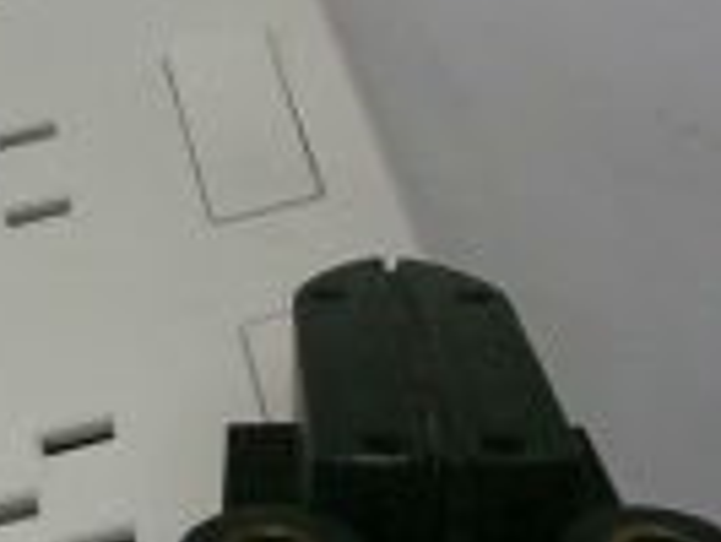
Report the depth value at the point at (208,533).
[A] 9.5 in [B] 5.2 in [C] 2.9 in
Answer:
[C] 2.9 in
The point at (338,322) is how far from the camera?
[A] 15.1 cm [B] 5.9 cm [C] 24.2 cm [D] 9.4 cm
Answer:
[D] 9.4 cm
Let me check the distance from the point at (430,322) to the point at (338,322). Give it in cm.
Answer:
0.7 cm.
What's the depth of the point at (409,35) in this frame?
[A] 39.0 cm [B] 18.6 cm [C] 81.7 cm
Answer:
[B] 18.6 cm
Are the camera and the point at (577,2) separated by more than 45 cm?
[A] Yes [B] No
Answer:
[B] No
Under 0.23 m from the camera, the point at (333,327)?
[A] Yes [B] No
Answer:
[A] Yes
